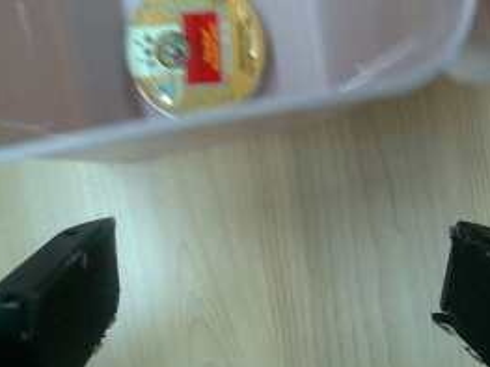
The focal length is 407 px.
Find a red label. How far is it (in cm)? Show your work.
Pixel: (196, 55)
Endpoints: (188, 49), (220, 46)
Size in the image = √((220 - 188)² + (49 - 46)²) = 32 px
True size ≈ 1.6 cm
Distance = focal length × true size / size in the image = 407 × 1.6 / 32 = 20.4 cm
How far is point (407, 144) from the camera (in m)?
0.236
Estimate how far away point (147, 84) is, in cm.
21.3
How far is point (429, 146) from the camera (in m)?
0.237
